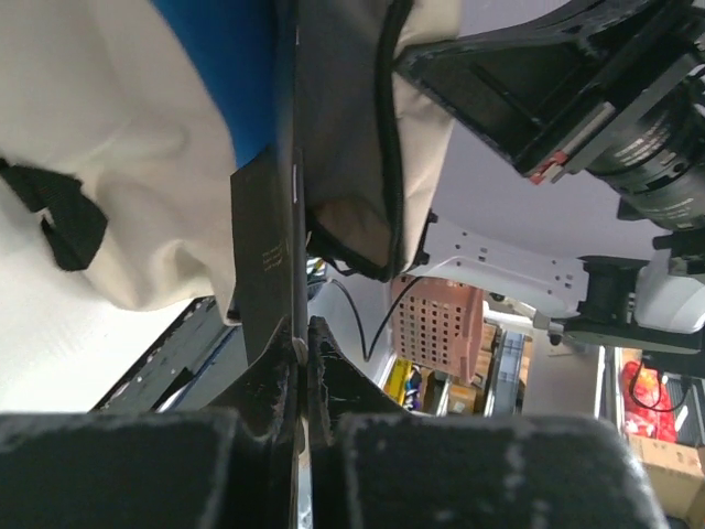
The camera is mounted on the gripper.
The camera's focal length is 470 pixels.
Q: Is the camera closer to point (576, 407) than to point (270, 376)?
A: no
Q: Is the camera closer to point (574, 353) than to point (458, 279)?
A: no
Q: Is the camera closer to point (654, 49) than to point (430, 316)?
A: yes
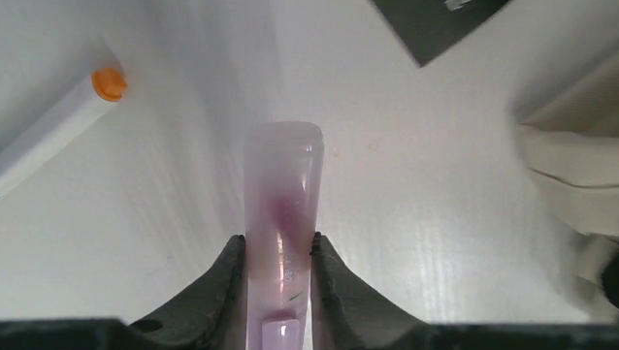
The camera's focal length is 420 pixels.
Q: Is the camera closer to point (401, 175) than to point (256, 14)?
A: no
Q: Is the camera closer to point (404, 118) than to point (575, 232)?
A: yes
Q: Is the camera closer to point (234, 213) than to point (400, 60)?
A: no
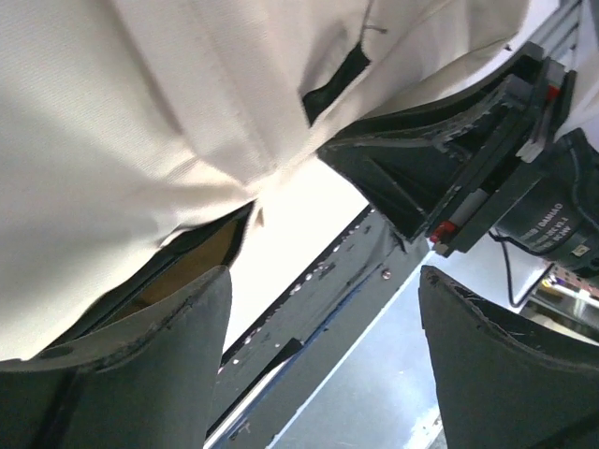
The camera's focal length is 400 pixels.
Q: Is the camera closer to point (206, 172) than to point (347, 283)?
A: yes
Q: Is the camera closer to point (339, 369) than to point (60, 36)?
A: no
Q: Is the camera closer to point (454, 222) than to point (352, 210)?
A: yes
